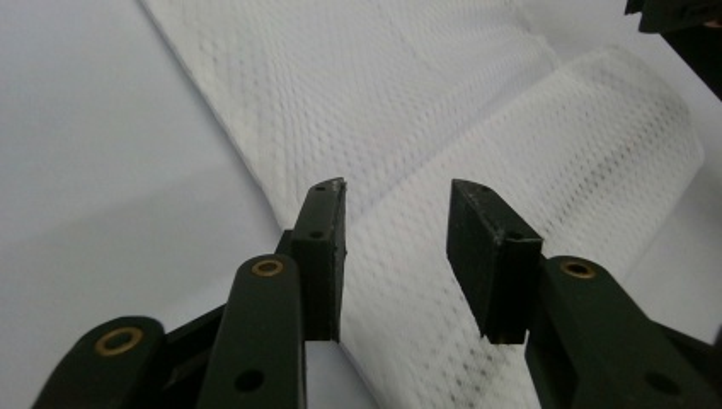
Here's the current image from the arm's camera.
Point (x=426, y=353) vs the cloth near (x=441, y=154), which is nearer the lens?
I'd say point (x=426, y=353).
Can you tell how far point (x=518, y=154) is from the camera? No need to be exact.
Estimated at 9 inches.
What distance separates point (x=114, y=45) from the camera? No need to be exact.
Somewhere near 6 inches.
how far away is point (x=579, y=171) from the camera in this shot
No need to be exact.
Roughly 10 inches from the viewpoint.
Between point (x=315, y=372) and the cloth near (x=441, y=154), how far is it? No need to be exact.
They're about 5 inches apart.
